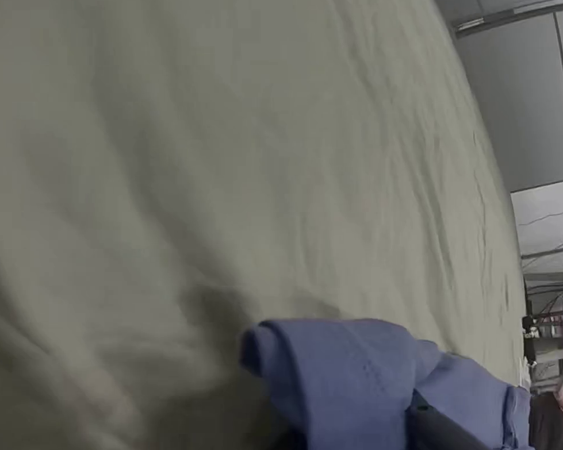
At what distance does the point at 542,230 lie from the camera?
2.019 m

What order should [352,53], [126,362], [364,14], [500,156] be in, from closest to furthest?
[126,362] < [352,53] < [364,14] < [500,156]

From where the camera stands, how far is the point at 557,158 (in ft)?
4.610

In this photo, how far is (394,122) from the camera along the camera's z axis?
245mm

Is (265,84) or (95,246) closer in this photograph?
(95,246)

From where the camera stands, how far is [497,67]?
115.0 cm

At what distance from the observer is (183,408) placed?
87mm

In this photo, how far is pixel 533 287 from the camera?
6.265 ft

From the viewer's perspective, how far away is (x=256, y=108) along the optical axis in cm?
13.5

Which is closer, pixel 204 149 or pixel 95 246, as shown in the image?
pixel 95 246

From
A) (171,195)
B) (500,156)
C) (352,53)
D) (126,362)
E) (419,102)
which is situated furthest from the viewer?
(500,156)

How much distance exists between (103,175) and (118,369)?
0.050m

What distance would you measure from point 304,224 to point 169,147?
0.213ft

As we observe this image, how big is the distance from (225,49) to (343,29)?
12.6cm

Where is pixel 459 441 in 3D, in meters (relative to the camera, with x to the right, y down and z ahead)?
(0.039, 0.052, 0.058)

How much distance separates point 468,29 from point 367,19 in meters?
1.259

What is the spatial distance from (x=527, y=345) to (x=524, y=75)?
4.004ft

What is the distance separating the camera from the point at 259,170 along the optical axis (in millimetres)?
131

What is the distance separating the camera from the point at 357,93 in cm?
20.7

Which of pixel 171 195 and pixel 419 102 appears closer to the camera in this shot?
pixel 171 195

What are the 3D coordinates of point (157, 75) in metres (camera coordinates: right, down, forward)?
(-0.043, -0.048, 0.099)

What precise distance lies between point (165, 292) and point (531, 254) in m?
2.755

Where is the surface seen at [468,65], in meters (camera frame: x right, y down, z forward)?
(0.791, -0.757, 1.200)
